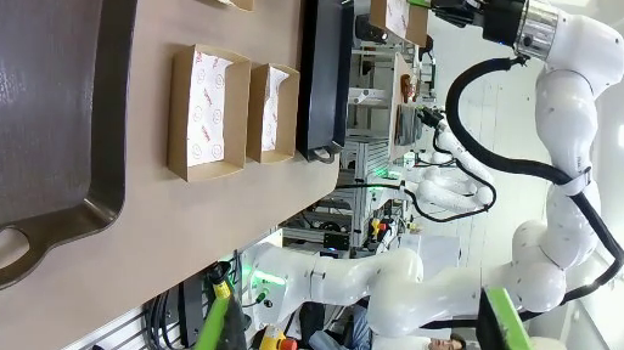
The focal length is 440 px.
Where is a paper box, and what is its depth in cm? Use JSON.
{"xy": [208, 99], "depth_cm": 50.9}
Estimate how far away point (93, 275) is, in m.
0.332
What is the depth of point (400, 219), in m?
3.103
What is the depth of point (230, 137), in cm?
56.0
